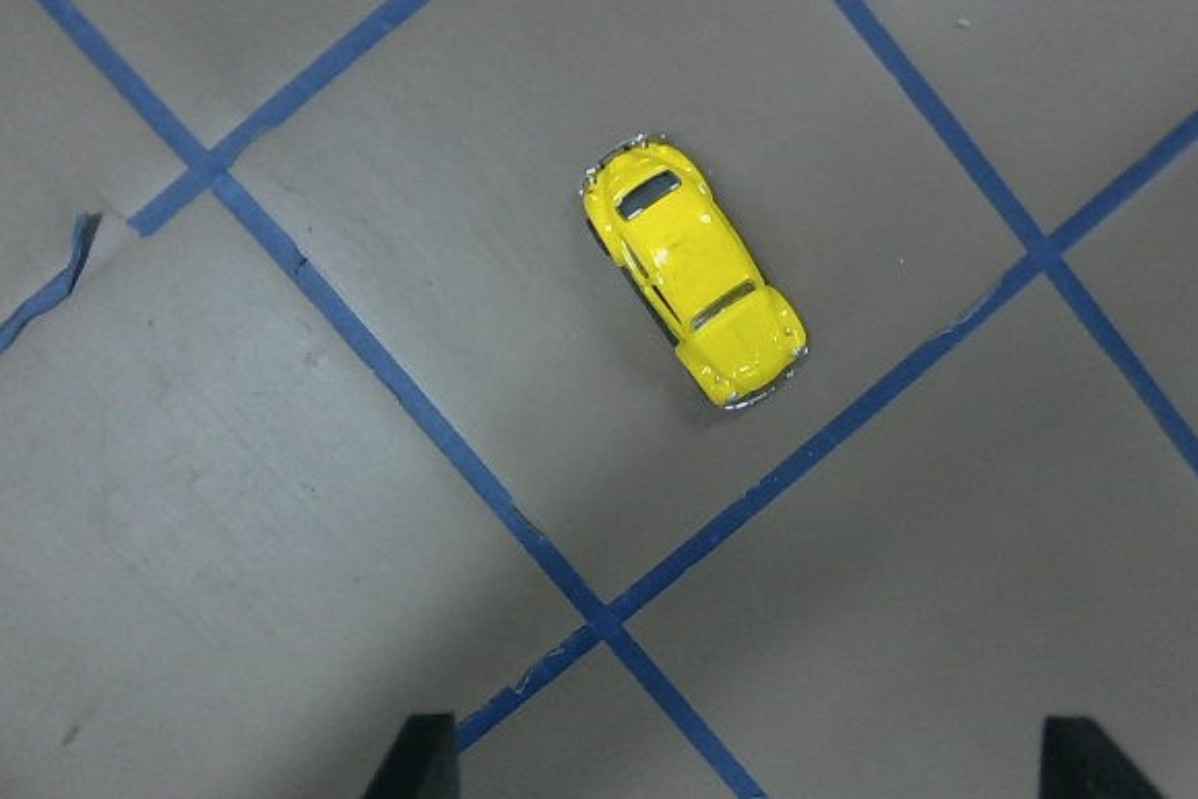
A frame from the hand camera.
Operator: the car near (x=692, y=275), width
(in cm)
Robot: About 4.3 cm
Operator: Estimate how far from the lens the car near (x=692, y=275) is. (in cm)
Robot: About 35.3 cm
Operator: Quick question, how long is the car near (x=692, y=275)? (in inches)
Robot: About 4.3 in
